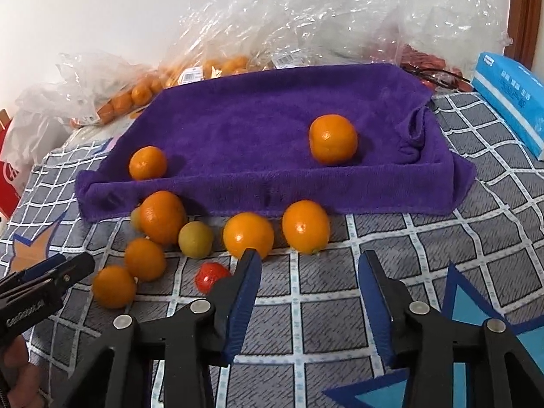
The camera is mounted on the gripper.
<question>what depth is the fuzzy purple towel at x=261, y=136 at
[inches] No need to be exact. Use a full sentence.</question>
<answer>The distance between the lens and the fuzzy purple towel at x=261, y=136 is 11 in.</answer>
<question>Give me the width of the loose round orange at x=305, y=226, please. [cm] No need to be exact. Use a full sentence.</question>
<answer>From the image, the width of the loose round orange at x=305, y=226 is estimated at 3 cm.</answer>
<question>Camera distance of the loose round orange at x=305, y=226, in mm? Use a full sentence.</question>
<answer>From the viewpoint of this photo, the loose round orange at x=305, y=226 is 165 mm away.</answer>
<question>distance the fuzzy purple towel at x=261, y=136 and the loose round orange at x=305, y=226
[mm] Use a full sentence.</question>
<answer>The distance of the fuzzy purple towel at x=261, y=136 from the loose round orange at x=305, y=226 is about 140 mm.</answer>
